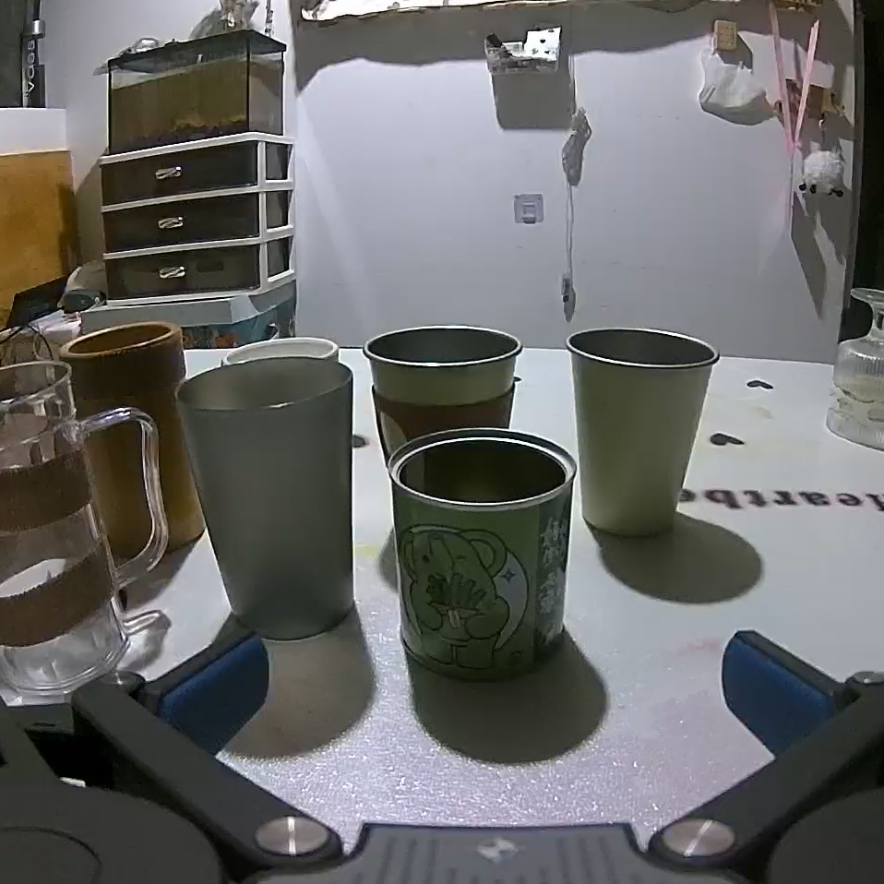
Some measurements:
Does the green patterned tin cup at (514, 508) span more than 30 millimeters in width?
Yep
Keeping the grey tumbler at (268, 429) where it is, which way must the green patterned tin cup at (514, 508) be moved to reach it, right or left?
left
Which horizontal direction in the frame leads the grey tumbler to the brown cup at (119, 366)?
left
